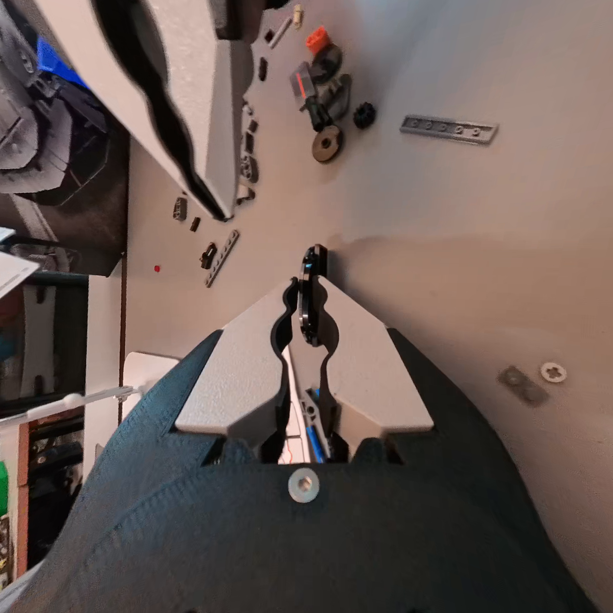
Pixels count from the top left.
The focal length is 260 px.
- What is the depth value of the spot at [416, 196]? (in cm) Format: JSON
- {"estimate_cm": 14.3}
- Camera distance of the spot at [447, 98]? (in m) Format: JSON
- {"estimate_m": 0.135}
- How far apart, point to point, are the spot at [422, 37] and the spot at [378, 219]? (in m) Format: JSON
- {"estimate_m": 0.100}
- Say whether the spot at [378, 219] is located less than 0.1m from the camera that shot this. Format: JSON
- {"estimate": false}
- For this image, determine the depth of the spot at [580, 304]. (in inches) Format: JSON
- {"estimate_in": 4.1}
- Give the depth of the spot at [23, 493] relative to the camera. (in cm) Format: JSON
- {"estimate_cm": 113.0}
